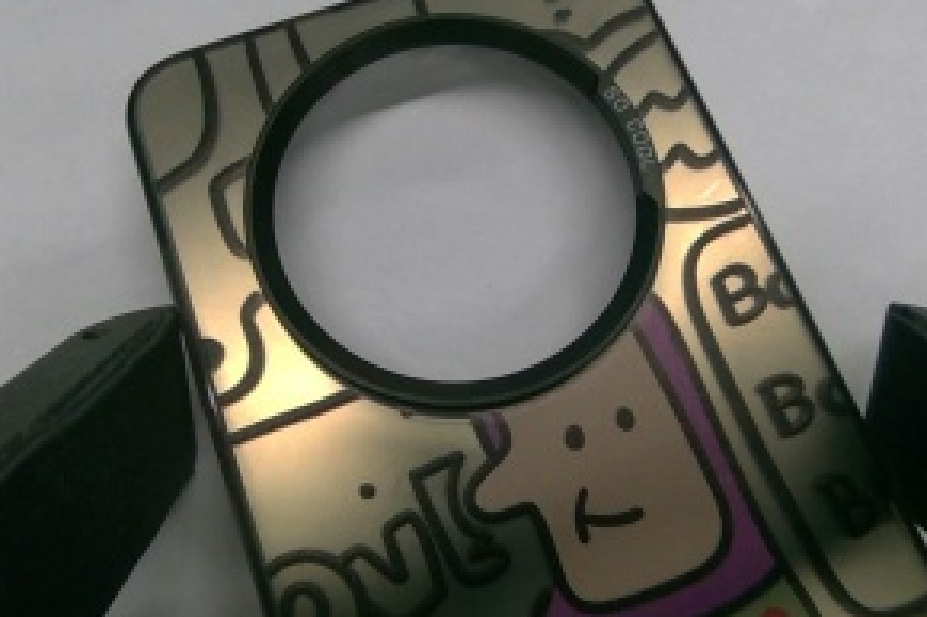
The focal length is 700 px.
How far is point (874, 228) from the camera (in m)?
0.108
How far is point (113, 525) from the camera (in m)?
0.070
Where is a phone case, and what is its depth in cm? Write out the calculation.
Pixel: (612, 509)
Edges: (226, 464), (796, 297)
Span in pixels = sqrt((796 - 226)**2 + (464 - 297)**2) = 594 px
Real span ~ 7.8 cm
Distance from the camera = focal length * real span / span in pixels = 700 * 7.8 / 594 = 9.2 cm
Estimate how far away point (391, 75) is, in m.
0.112
